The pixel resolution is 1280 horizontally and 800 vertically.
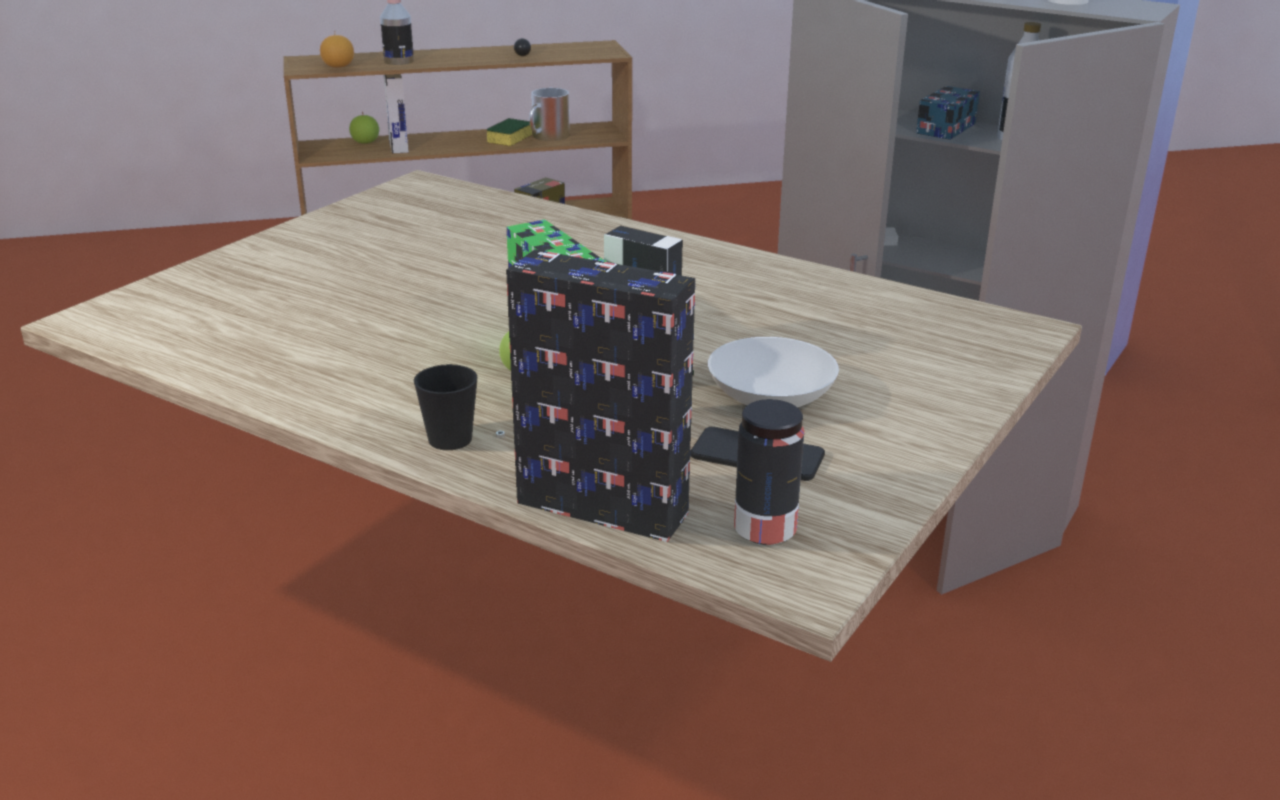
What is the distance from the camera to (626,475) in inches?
52.65

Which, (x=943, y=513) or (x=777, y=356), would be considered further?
(x=777, y=356)

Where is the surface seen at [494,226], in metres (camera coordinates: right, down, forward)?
(-0.248, -0.295, 2.173)

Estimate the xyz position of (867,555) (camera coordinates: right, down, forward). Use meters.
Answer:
(0.238, 0.163, 1.337)

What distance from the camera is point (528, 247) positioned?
5.529ft

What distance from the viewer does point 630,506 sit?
1.35 meters

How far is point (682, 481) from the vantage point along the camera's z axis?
1.36 metres

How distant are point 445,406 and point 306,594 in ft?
3.62

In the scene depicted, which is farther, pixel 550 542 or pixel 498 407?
pixel 498 407

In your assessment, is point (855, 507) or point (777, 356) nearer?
point (855, 507)

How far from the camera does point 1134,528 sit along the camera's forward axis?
104.45 inches

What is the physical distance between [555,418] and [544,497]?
10.4 centimetres

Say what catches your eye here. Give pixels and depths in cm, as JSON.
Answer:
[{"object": "jar", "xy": [768, 471], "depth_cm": 130.2}, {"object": "bowl", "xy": [772, 370], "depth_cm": 168.8}]

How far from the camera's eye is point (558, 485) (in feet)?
4.53

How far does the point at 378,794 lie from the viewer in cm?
199.2

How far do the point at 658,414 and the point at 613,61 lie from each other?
1.79m

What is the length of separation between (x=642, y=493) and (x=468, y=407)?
27.4 cm

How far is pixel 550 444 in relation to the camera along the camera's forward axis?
136.1cm
